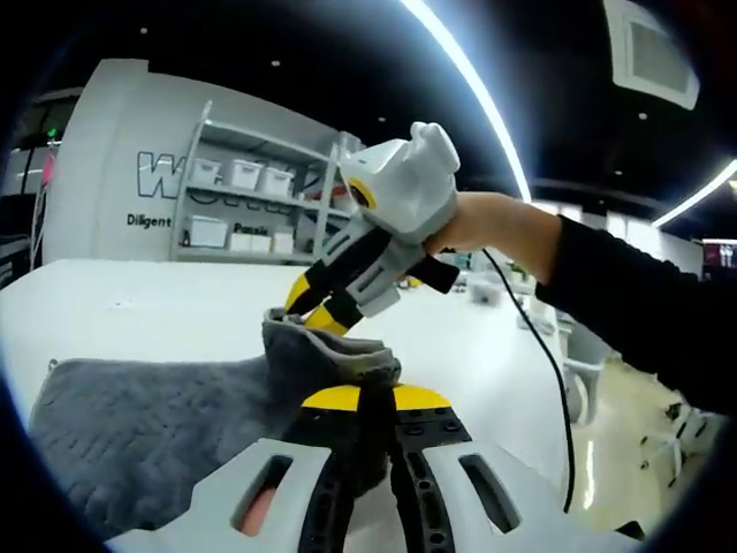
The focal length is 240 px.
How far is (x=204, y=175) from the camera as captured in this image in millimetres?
1646

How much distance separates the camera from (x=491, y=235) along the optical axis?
0.204 m

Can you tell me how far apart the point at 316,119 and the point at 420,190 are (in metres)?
3.520

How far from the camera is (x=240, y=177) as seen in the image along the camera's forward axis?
1771 mm

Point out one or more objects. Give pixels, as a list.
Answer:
- black sleeve (633,305)
- white table (150,311)

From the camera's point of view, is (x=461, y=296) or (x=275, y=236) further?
(x=275, y=236)

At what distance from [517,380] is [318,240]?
98.03 inches

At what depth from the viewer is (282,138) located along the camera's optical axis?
2607mm

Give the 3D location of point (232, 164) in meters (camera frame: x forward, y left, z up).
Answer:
(1.718, 1.227, 0.970)

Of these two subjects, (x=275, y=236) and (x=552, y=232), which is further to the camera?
(x=275, y=236)

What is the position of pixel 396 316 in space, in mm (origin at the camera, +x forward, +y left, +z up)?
(587, -58, -99)

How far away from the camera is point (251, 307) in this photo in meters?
0.466

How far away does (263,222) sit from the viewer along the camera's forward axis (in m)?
2.671

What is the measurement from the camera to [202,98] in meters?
1.657

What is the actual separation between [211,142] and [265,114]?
0.856 metres

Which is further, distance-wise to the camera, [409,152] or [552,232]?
[552,232]

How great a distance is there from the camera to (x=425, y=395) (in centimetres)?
9.6

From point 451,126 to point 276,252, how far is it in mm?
2884
